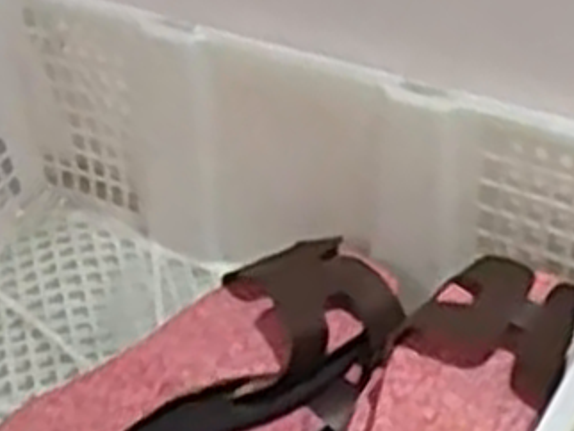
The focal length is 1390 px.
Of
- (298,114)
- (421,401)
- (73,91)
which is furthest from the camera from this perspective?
(73,91)

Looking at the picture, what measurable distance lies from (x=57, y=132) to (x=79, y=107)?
1.87 inches

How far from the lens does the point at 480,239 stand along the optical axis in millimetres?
794

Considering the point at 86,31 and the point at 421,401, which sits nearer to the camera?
the point at 421,401

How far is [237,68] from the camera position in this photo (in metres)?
0.810

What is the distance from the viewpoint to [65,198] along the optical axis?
3.127ft

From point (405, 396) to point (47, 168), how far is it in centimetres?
34.9

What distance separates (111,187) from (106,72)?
0.090 m

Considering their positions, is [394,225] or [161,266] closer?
[394,225]

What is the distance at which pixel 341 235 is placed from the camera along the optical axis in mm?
828

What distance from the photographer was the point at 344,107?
0.781m

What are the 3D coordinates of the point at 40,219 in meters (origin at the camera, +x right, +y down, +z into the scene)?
(-0.170, 0.003, 0.948)

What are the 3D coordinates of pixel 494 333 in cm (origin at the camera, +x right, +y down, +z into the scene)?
(10.7, 6.1, 72.8)

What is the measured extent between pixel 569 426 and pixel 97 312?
37.1 cm

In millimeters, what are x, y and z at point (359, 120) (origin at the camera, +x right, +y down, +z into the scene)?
(40, -53, 780)

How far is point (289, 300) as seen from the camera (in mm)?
789

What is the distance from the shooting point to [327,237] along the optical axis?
2.748 feet

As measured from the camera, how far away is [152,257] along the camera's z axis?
91.3 cm

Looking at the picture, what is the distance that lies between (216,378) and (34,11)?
0.261 meters

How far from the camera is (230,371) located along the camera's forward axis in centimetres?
78.6

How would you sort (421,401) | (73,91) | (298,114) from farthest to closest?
(73,91) → (298,114) → (421,401)

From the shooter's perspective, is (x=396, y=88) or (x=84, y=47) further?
(x=84, y=47)

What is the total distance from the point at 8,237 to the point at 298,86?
266mm
